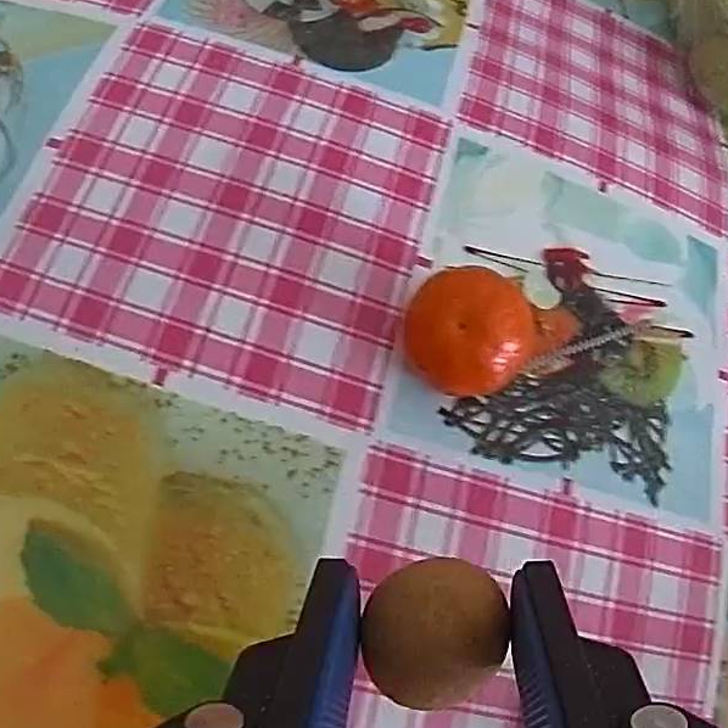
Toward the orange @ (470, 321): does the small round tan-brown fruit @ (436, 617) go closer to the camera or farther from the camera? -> farther
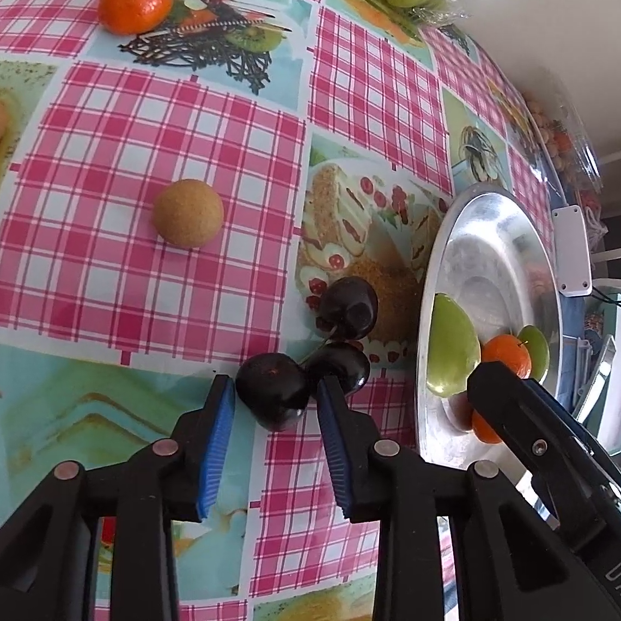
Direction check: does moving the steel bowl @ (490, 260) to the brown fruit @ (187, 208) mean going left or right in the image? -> left
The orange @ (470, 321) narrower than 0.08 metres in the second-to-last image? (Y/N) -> Y
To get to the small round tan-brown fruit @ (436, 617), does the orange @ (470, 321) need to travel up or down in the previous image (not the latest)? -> down
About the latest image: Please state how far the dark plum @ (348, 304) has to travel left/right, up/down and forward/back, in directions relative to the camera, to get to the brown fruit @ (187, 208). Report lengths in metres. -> 0.060 metres to the left; 0.033 metres up; 0.030 metres back
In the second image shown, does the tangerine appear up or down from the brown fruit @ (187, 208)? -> down
